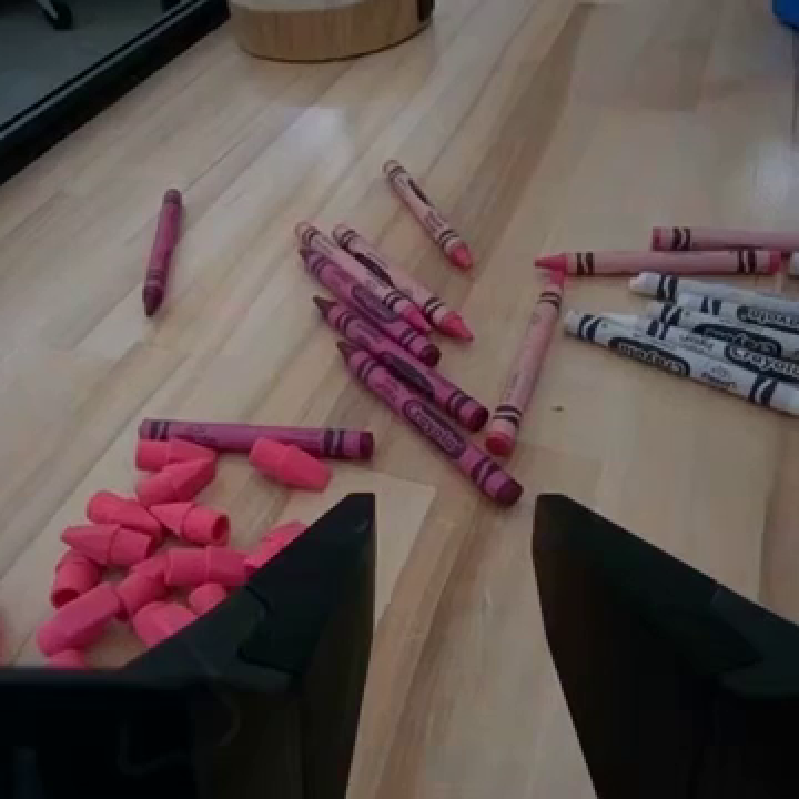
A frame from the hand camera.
### From the camera's view, to reach the loose crayons at (746, 354), which way must the maroon crayons at (402, 354) travel horizontally?
Options: left | right
right

### Quick check: if the gripper pushes 20cm straight ahead, do the fingertips go beyond the loose crayons at (746, 354)?
Options: No | Yes
Yes

### If the camera-carrying gripper advances 30cm, do the fingertips stop short of the point even with the maroon crayons at (402, 354)?
Options: No | Yes
No

